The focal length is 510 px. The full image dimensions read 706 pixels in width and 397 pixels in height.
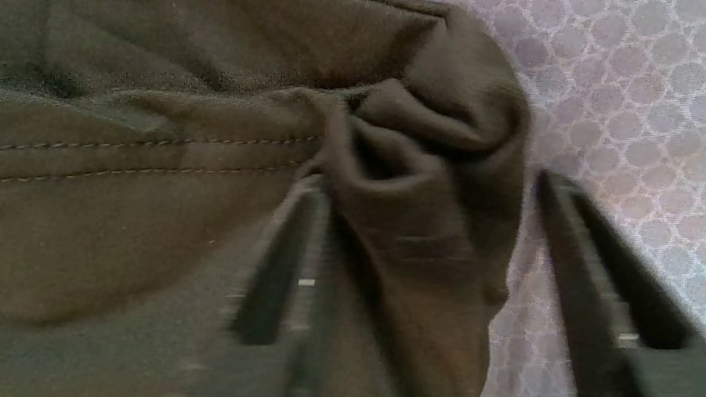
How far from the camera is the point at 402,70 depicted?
11.6 cm

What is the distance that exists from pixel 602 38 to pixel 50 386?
0.543 feet

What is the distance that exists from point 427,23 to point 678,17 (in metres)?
0.059

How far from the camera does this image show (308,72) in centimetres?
12.3

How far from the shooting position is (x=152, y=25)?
129 mm

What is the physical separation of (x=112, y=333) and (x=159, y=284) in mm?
19

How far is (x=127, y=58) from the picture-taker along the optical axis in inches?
5.08

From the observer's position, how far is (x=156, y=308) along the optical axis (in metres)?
0.140

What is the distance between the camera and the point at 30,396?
0.141 m

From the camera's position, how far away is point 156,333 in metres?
0.138

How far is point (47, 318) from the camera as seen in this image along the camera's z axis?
0.143m

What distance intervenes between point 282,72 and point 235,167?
0.086ft

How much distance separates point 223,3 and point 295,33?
0.020 m

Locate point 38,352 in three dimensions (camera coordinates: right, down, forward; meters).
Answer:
(-0.083, 0.041, 0.143)

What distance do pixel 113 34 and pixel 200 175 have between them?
43 mm

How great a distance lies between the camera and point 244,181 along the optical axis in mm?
118

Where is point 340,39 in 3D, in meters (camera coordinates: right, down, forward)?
(-0.003, -0.036, 0.114)

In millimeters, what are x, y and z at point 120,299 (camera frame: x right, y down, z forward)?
(-62, 27, 141)
